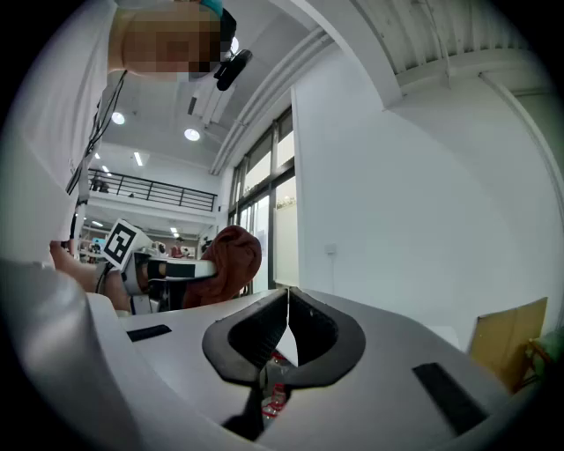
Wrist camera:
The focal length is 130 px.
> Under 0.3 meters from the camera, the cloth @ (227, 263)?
yes
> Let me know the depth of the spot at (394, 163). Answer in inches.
30.6 inches
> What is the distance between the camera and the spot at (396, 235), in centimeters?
73.2 centimeters
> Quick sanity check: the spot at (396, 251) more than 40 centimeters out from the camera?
yes
